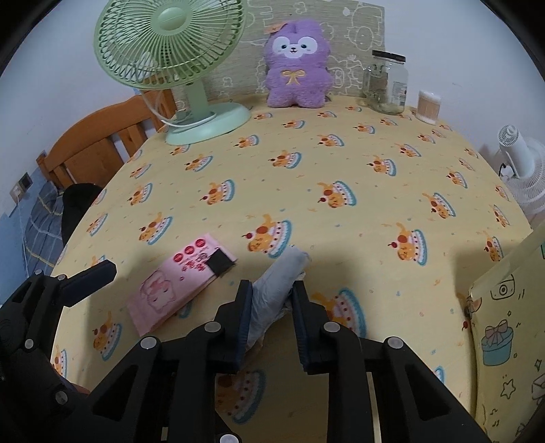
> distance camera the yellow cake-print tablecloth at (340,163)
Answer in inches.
about 8.8 in
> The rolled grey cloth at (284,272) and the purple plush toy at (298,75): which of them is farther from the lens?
the purple plush toy
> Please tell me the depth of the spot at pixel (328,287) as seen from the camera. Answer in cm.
about 13.4 cm
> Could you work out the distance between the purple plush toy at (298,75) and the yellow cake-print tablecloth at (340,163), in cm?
about 24.5 cm
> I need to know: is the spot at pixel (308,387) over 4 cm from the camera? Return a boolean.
true
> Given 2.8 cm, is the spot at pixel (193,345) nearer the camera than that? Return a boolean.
false
